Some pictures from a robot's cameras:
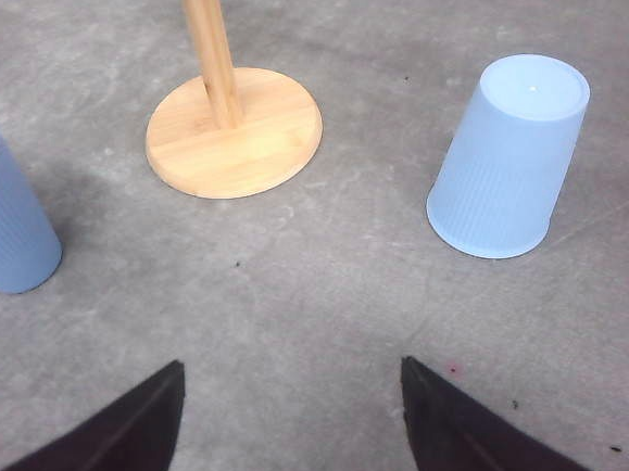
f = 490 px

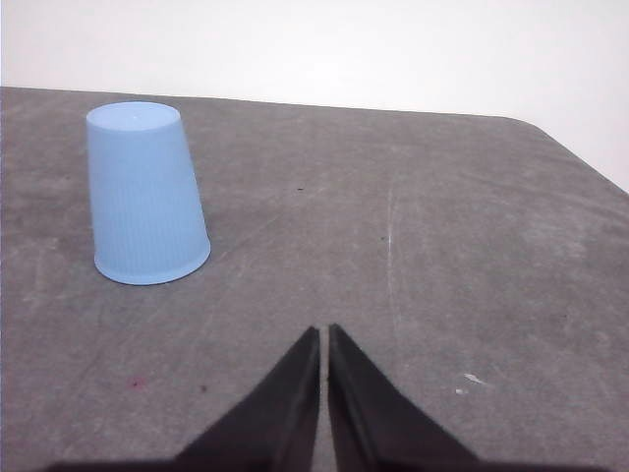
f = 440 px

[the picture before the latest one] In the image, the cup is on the right.
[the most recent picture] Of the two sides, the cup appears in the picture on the left.
